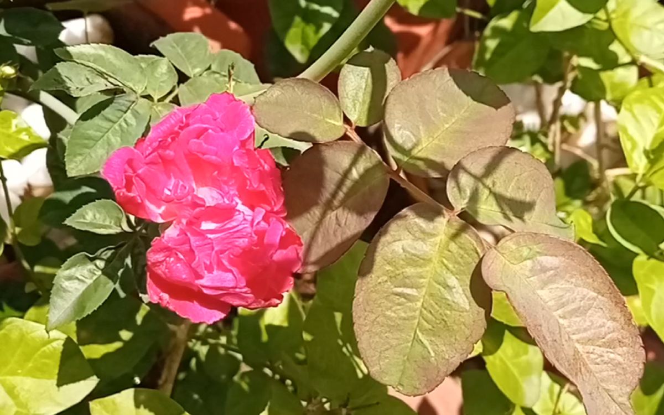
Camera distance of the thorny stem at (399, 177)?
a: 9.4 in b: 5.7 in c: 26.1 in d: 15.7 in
d: 15.7 in
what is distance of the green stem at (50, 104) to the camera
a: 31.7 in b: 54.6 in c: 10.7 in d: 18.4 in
d: 18.4 in
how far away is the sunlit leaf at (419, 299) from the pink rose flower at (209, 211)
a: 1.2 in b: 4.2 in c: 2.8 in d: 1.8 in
c: 2.8 in
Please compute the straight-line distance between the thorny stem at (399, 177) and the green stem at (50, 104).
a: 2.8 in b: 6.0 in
b: 6.0 in
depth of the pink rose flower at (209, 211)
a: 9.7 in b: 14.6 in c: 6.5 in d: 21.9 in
b: 14.6 in
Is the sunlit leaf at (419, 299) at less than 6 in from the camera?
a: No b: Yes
a: No
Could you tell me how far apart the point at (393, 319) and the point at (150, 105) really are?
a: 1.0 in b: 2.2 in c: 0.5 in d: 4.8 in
d: 4.8 in
